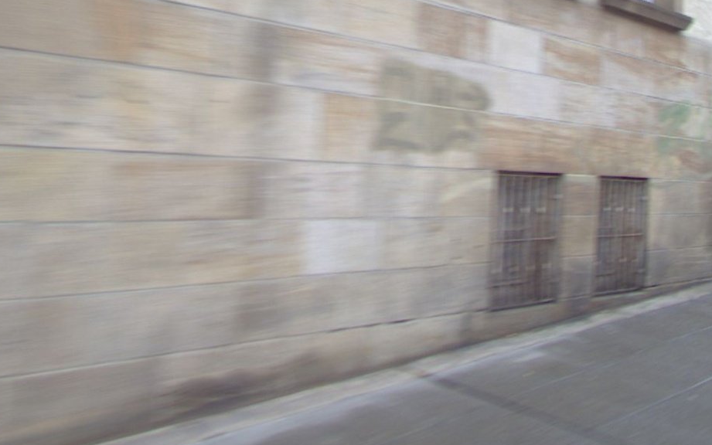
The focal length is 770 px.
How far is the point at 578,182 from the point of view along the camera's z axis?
242 inches

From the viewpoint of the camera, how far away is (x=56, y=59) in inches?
122

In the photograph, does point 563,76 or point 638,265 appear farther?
point 638,265

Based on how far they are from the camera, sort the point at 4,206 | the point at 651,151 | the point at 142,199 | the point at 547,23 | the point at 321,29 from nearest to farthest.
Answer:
the point at 4,206
the point at 142,199
the point at 321,29
the point at 547,23
the point at 651,151

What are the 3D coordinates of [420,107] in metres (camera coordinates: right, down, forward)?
(0.39, -0.69, 4.78)

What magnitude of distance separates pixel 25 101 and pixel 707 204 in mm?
6883

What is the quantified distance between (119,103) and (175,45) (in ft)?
1.31

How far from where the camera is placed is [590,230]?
6327mm

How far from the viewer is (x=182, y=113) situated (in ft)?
11.7

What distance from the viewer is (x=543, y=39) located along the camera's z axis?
5.66 meters

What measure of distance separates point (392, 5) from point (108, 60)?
1.91 m

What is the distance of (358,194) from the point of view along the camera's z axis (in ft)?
14.7

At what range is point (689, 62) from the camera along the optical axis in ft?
24.2

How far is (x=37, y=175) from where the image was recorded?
122 inches

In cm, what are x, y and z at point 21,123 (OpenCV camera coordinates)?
(-138, -39, 303)

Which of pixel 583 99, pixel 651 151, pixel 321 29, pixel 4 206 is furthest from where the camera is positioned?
pixel 651 151

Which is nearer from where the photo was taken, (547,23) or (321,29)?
(321,29)

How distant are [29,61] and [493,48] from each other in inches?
128

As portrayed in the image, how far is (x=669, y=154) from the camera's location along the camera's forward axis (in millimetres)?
7212

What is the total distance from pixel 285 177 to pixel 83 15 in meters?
1.35

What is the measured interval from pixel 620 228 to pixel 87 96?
5.18 meters

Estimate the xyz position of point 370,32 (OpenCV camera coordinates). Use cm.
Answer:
(8, -107, 444)

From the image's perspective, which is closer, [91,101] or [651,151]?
[91,101]
